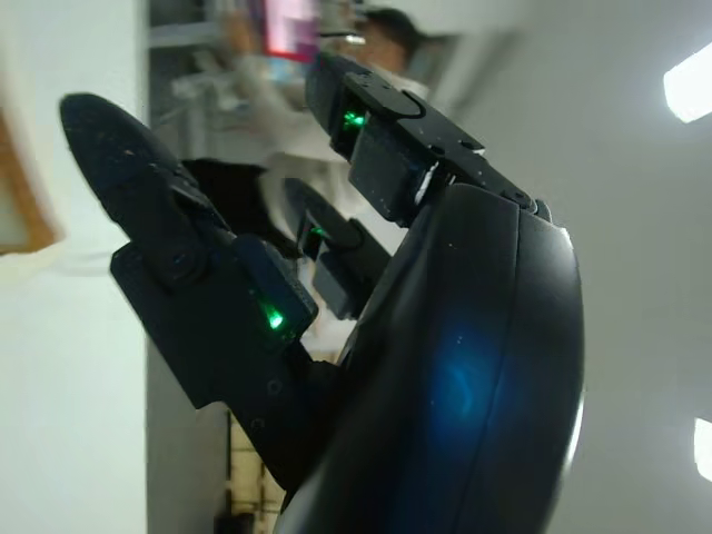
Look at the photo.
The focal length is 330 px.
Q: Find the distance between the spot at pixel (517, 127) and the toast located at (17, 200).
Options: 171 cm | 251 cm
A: 251 cm
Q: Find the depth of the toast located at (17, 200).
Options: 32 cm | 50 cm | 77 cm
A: 32 cm
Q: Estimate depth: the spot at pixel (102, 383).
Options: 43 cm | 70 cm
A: 43 cm
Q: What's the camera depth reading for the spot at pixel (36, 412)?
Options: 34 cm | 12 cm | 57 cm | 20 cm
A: 34 cm
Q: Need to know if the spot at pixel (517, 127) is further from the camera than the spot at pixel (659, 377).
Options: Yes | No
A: Yes
